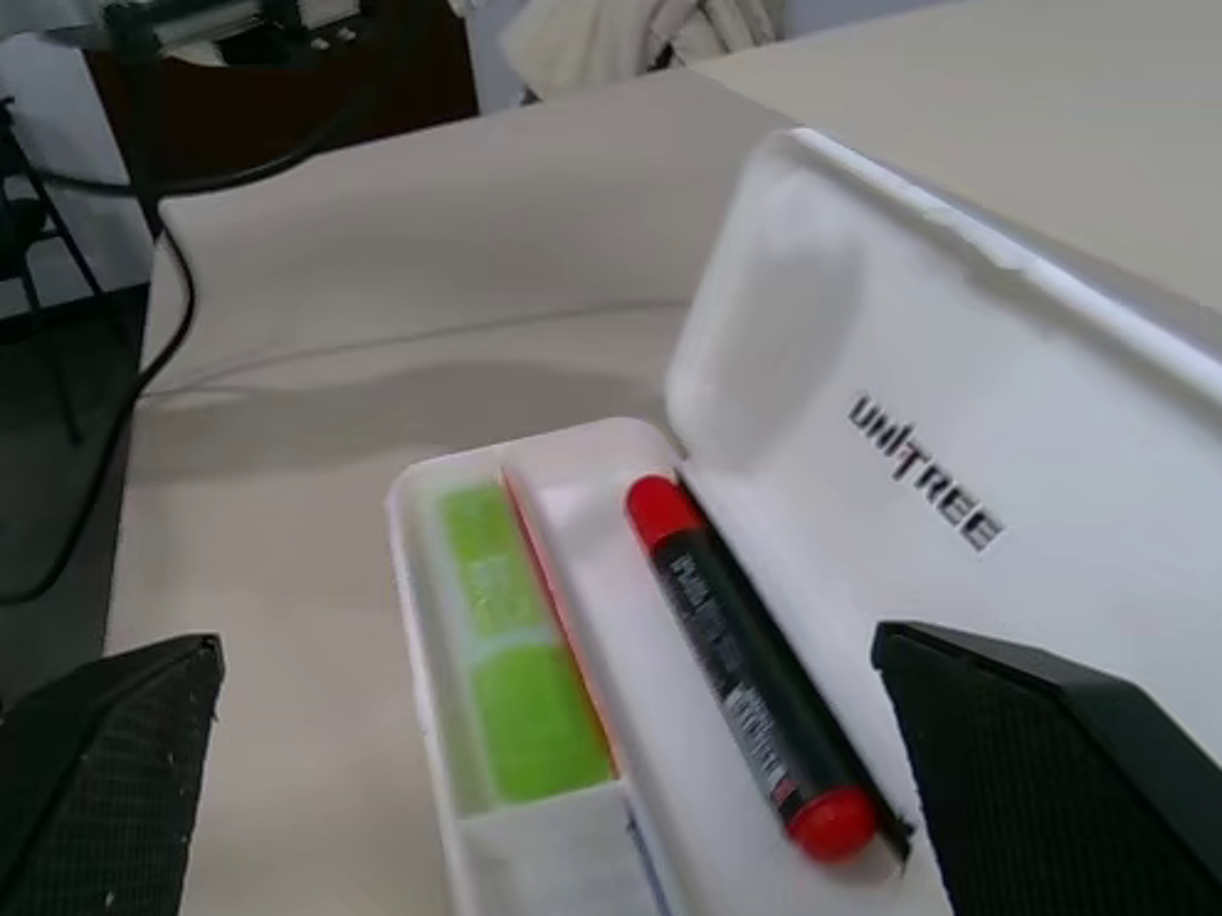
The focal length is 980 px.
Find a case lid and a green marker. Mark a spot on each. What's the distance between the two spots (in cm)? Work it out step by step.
Case lid: pixel (936, 433), depth ≈ 19.7 cm
Green marker: pixel (541, 732), depth ≈ 21.5 cm
Difference in the image plane ≈ 10.1 cm
Depth difference = 21.5 − 19.7 = 1.8 cm
Distance = √(difference in the image plane² + depth difference²) = √(10.1² + 1.8²) = 10.3 cm
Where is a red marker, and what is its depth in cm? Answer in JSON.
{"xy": [830, 823], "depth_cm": 18.8}
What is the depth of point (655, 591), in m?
0.276
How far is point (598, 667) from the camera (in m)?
0.258
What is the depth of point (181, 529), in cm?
33.3
